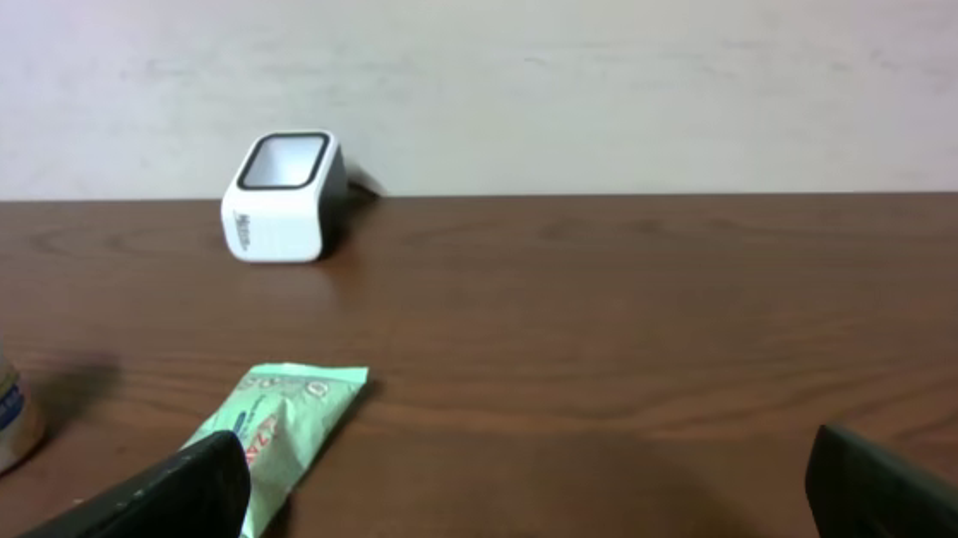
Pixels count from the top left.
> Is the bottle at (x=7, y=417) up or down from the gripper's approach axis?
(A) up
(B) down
(B) down
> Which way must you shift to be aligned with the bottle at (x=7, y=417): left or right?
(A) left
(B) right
(A) left
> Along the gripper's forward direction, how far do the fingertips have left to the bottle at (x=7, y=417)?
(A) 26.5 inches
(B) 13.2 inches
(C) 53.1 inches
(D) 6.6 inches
(D) 6.6 inches
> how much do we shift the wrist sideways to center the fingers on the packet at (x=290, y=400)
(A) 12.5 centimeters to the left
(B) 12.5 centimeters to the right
(A) 12.5 centimeters to the left
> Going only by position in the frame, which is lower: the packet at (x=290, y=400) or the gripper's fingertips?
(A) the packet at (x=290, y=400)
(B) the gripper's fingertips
(B) the gripper's fingertips
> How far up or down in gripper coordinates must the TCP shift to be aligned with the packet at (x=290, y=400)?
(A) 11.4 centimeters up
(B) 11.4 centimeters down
(B) 11.4 centimeters down
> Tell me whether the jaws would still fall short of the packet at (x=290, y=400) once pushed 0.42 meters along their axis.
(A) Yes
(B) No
(B) No
